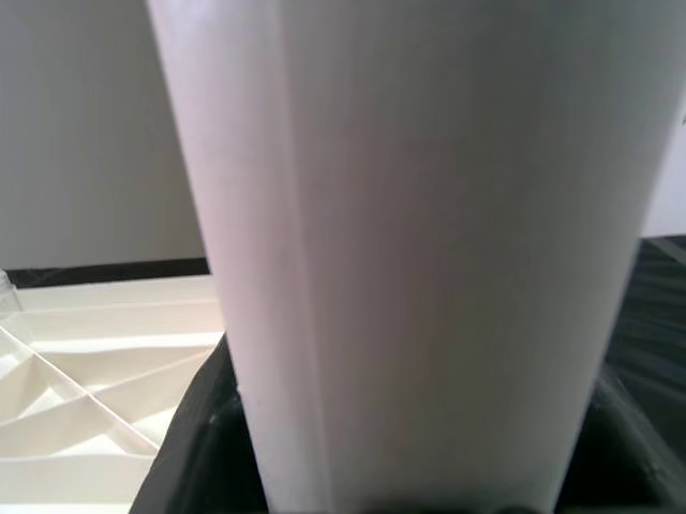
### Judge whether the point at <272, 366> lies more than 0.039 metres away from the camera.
yes

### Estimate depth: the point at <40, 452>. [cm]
23.2

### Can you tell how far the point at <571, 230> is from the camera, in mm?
45

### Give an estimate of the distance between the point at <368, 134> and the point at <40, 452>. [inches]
11.1

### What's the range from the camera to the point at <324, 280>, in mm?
47

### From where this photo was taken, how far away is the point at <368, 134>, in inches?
1.6

